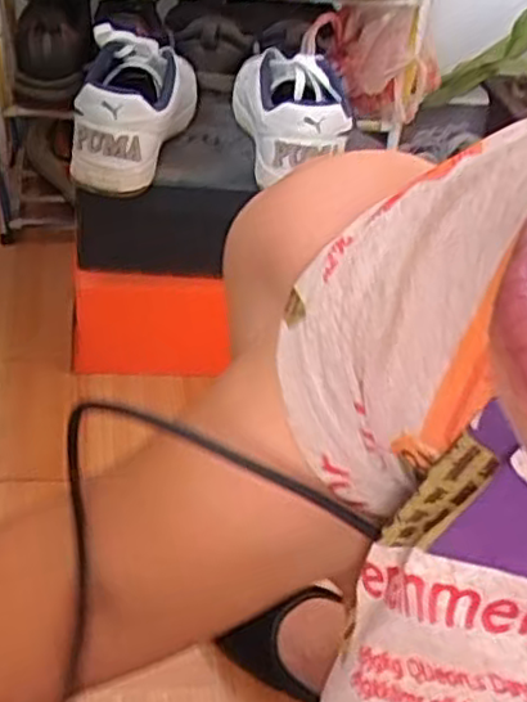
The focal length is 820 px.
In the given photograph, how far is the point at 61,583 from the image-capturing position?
1.208 ft

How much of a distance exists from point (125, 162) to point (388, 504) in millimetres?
505

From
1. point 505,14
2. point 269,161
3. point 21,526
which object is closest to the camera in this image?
point 21,526

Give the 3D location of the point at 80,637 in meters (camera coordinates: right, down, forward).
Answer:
(-0.083, 0.127, 0.380)

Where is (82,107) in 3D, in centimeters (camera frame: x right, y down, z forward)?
(-16.8, -22.7, 72.9)

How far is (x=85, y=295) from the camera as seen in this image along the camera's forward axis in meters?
0.880

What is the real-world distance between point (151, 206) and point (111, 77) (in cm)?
13.6

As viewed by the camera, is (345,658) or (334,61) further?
(334,61)

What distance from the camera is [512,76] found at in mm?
1334

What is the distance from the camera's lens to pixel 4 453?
0.818 m

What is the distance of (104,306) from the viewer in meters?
0.910

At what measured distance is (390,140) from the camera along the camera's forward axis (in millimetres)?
1087

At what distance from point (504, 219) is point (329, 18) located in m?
0.813

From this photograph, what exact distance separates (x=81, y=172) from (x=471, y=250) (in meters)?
0.543

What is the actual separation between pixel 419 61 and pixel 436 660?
0.885m

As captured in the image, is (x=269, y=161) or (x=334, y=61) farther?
(x=334, y=61)

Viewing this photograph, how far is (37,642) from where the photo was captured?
366 mm

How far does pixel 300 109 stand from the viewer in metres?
0.753

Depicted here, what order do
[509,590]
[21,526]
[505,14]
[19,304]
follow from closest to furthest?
[509,590] < [21,526] < [19,304] < [505,14]

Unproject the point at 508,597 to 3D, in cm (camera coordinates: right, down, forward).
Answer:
(7.0, 7.1, 26.2)

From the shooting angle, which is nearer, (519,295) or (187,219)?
(519,295)

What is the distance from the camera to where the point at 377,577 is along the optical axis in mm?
309

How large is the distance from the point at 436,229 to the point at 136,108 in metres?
0.505
